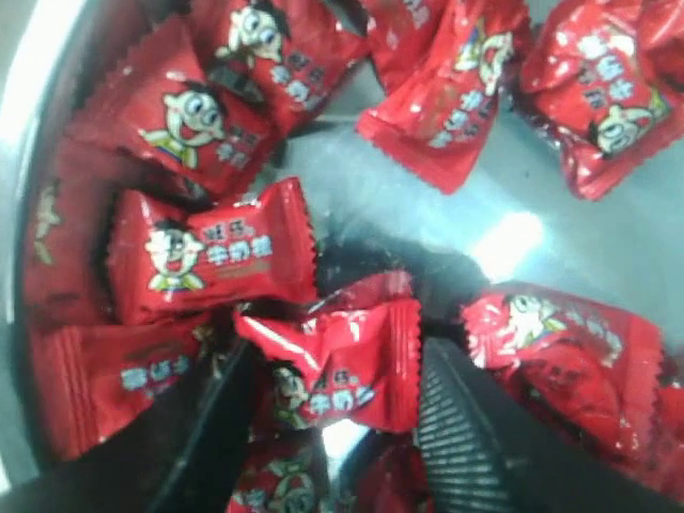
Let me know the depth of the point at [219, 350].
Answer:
Approximately 10.6 cm.
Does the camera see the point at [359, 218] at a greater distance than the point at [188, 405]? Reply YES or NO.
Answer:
YES
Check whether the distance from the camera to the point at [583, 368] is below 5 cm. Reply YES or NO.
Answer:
NO
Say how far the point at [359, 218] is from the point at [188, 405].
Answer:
The distance is about 5.9 cm.
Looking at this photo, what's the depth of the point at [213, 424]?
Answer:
Roughly 8.5 cm.
